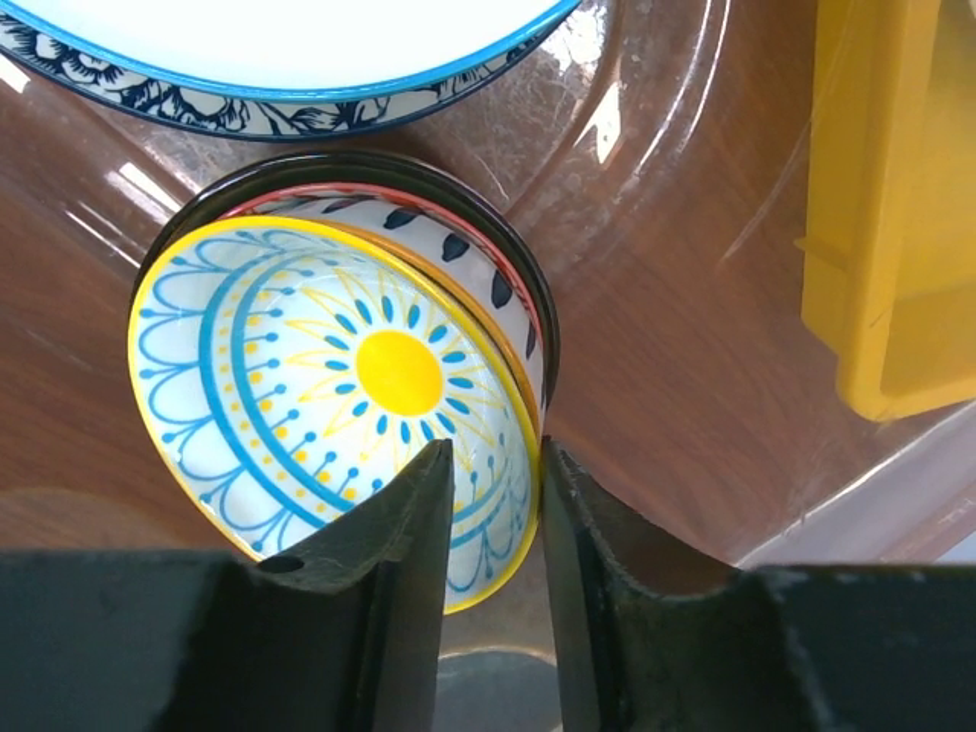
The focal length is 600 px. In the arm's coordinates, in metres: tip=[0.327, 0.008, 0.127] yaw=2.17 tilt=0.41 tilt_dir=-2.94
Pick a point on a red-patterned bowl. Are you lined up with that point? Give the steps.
Red-patterned bowl: pixel (488, 275)
Going straight down, the gripper lands at: (477, 383)
Gap right in the picture ≈ 0.002 m
Gap up in the picture ≈ 0.038 m
Picture right, in the arm's axes = (cos(yaw), sin(yaw)) = (cos(2.17), sin(2.17)) = (-0.564, 0.826)
Picture up, in the arm's axes = (-sin(yaw), cos(yaw)) = (-0.826, -0.564)
Move = gap right × picture right + gap up × picture up = 0.002 × (-0.564, 0.826) + 0.038 × (-0.826, -0.564) = (-0.033, -0.020) m
Goal = tip + move = (0.327, 0.008) + (-0.033, -0.020) = (0.294, -0.012) m
Distance to move = √((-0.033)² + (-0.020)²) = 0.039 m
Lined up (within 0.02 m)? 0.039 ≥ 0.02, so no
